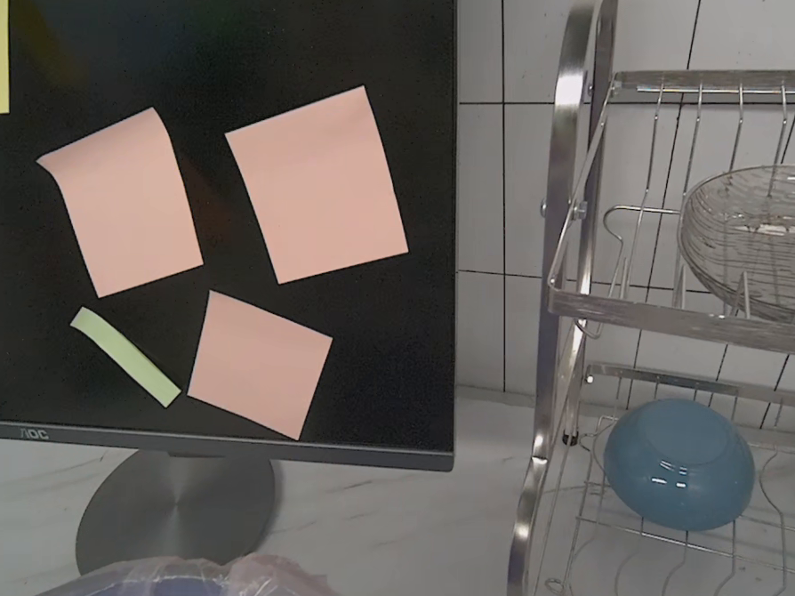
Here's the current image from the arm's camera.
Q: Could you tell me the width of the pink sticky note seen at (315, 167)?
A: About 77 millimeters
